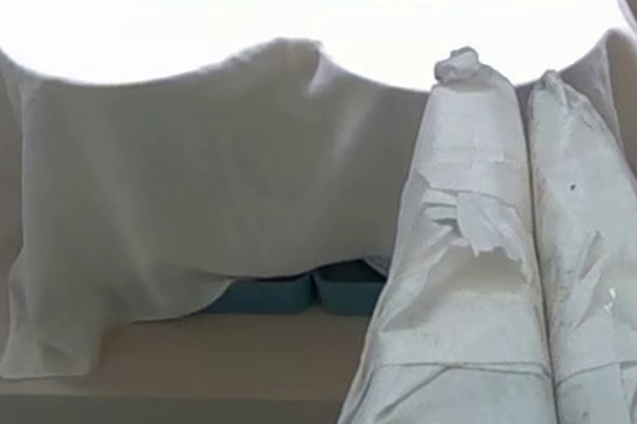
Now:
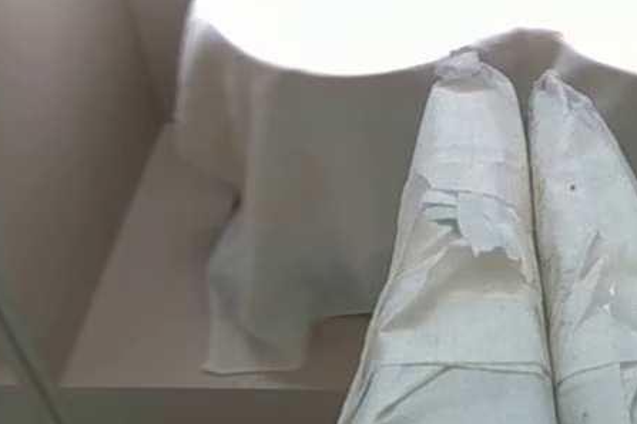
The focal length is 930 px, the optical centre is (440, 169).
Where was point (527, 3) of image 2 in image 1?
[287, 15]
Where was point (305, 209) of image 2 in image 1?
[84, 216]
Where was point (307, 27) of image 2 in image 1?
[78, 35]
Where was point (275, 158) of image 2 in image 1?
[48, 165]
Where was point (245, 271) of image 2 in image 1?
[31, 277]
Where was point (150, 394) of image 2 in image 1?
out of view
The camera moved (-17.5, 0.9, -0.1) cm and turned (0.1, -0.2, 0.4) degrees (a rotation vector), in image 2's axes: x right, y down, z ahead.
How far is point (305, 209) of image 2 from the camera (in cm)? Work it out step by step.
Match in image 1: (84, 216)
Lens distortion: small
Corrected for the turn = (84, 216) rotated by (-0.1, 0.2, -0.4) degrees = (88, 220)
Shift in x = 88 − 305 = -217 px
Pixels from centre = 88 − 440 = -352 px
Depth = (focal length × move right − pixels from centre × move ahead) ÷ shift = (930 × (-17.5) − (-352) × (-0.1)) ÷ (-217) = (-16275 − 35.2) ÷ (-217) = -16310.2 ÷ (-217) = 75.2 cm
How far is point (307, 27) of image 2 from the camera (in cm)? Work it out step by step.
Match in image 1: (78, 35)
Lens distortion: small
Corrected for the turn = (78, 35) rotated by (-0.1, 0.2, -0.4) degrees = (81, 39)
Shift in x = 81 − 307 = -226 px
Pixels from centre = 81 − 440 = -359 px
Depth = (focal length × move right − pixels from centre × move ahead) ÷ shift = (930 × (-17.5) − (-359) × (-0.1)) ÷ (-226) = (-16275 − 35.9) ÷ (-226) = -16310.9 ÷ (-226) = 72.2 cm
